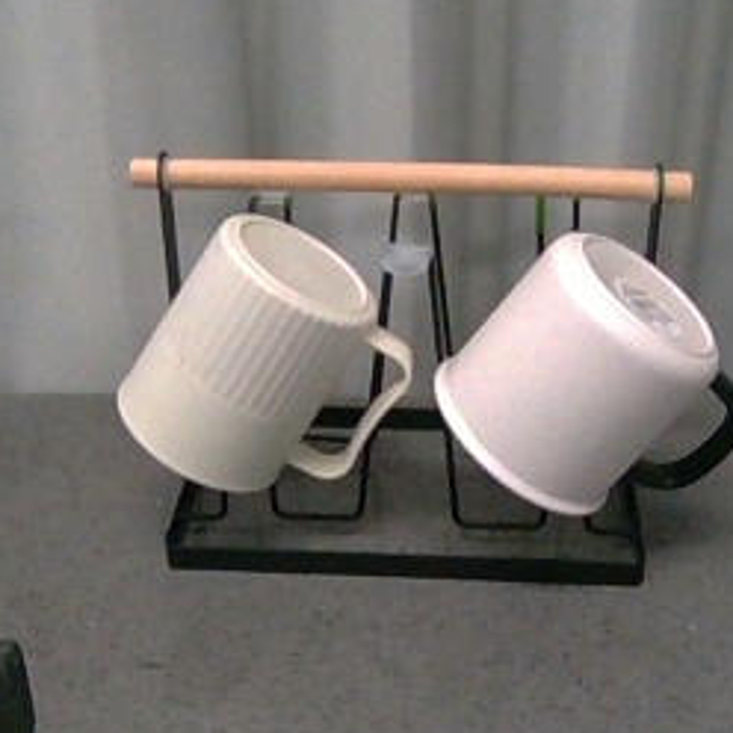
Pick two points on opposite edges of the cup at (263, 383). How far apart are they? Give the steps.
Real size ≈ 11.6 cm
Opposite edges: (198, 483), (343, 260)
Size in the image = √((343 - 198)² + (483 - 260)²) = 266 px
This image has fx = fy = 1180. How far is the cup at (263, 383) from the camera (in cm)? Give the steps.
Distance = focal length × real size / size in the image = 1180 × 11.6 / 266 = 51.5 cm
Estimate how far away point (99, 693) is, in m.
0.490
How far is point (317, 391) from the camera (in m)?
0.503
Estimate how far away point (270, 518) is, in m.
0.586
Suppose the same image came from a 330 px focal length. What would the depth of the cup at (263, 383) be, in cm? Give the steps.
Distance = focal length × real size / size in the image = 330 × 11.6 / 266 = 14.4 cm
